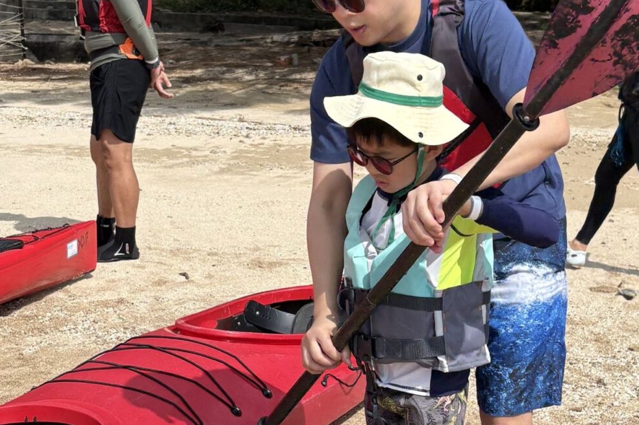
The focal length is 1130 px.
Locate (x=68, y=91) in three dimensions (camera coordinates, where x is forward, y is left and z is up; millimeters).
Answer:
(12286, 2699, 1291)

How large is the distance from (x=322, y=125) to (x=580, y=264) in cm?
357

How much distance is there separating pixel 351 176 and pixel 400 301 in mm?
387

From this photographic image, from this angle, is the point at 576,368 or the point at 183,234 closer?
the point at 576,368

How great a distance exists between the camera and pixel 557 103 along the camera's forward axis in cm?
202

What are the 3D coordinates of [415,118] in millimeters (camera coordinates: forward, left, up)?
(2046, -174, 169)

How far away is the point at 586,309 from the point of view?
5.03 meters

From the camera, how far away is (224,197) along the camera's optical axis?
7268 mm

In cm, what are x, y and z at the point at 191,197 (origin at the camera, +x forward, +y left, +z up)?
(727, 82, 9)

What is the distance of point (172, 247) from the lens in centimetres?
612

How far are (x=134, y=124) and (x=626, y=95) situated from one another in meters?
2.37

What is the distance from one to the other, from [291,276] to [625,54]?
3.64 meters

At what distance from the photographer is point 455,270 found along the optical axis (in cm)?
215

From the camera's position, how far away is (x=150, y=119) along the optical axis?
33.9ft

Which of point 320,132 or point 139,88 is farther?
point 139,88

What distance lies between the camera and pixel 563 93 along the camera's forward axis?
2017 millimetres

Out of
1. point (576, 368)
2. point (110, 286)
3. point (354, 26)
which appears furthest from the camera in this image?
point (110, 286)

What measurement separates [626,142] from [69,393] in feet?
9.91

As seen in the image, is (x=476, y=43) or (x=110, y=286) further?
(x=110, y=286)

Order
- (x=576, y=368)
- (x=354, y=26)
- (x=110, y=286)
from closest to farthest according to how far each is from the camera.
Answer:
(x=354, y=26) < (x=576, y=368) < (x=110, y=286)

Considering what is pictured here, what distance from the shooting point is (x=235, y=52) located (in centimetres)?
1478

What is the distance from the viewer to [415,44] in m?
2.25

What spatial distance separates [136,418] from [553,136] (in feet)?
5.10
